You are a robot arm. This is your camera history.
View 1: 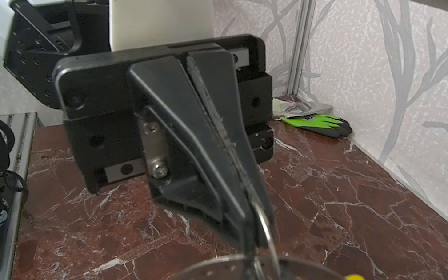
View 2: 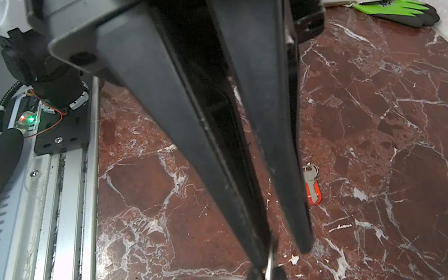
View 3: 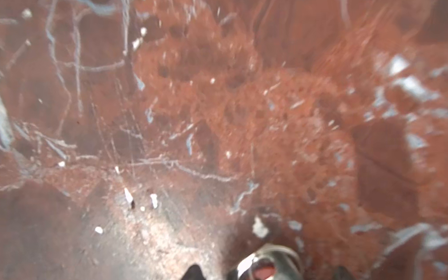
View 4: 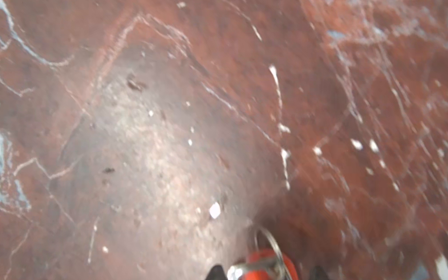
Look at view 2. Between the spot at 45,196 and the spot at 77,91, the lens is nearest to the spot at 45,196.
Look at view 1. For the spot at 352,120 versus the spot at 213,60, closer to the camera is the spot at 213,60.
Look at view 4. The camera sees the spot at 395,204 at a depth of 4.1 inches.
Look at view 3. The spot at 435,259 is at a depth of 3.6 inches.
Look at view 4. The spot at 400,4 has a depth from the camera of 3.8 inches.
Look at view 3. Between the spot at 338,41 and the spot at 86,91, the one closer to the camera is the spot at 338,41.
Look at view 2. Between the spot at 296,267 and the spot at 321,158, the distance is 5.9 inches.
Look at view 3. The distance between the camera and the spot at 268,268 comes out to 4.1 inches.
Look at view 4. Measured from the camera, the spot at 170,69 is 4.7 inches away.
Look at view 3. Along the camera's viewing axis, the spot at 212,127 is 4.6 inches out.
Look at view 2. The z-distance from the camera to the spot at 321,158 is 17.1 inches.
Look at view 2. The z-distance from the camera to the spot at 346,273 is 13.6 inches.
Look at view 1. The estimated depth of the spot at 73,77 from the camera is 4.9 inches.
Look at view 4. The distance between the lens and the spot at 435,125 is 3.9 inches.
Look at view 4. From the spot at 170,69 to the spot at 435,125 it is 4.0 inches.
